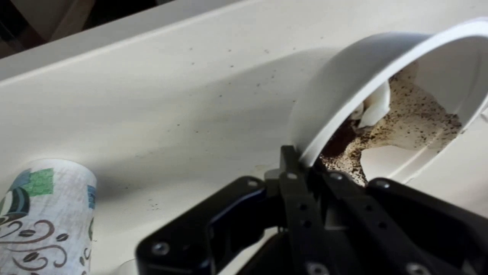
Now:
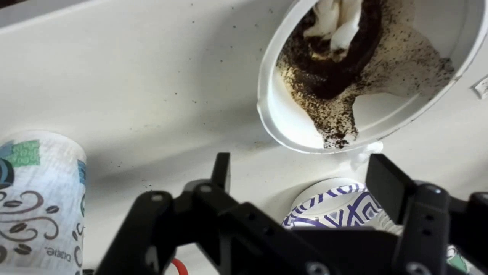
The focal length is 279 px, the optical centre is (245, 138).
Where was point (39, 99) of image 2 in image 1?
[53, 133]
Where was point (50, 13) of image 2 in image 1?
[62, 62]
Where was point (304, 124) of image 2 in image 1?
hidden
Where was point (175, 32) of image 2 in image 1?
[176, 74]
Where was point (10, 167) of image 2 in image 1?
[27, 196]
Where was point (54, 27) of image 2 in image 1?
[66, 74]
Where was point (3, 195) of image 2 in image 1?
[19, 225]
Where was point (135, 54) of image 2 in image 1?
[140, 93]
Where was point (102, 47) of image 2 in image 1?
[109, 89]
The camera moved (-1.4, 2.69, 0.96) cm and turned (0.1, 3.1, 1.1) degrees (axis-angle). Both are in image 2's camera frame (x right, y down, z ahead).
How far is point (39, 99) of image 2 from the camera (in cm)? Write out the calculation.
In image 1: (53, 133)
Lens distortion: small
With the camera's turn undone = (53, 133) rotated by (-0.1, -3.1, -1.1) degrees = (30, 137)
Parallax in y = 137 - 99 = 38 px
Pixels from centre = 137 - 138 = -1 px
Depth = (focal length · move down - pixels from centre · move ahead) / parallax = (279 · 2.69 - (-1) · 0.96) / 38 = (750.51 - (-0.96)) / 38 = 751.47 / 38 = 19.8 cm
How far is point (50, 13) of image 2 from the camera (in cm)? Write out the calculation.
In image 1: (62, 62)
Lens distortion: small
With the camera's turn undone = (62, 62) rotated by (-0.1, -3.1, -1.1) degrees = (38, 63)
Parallax in y = 63 - 13 = 50 px
Pixels from centre = 63 - 138 = -75 px
Depth = (focal length · move down - pixels from centre · move ahead) / parallax = (279 · 2.69 - (-75) · 0.96) / 50 = (750.51 - (-72)) / 50 = 822.51 / 50 = 16.5 cm
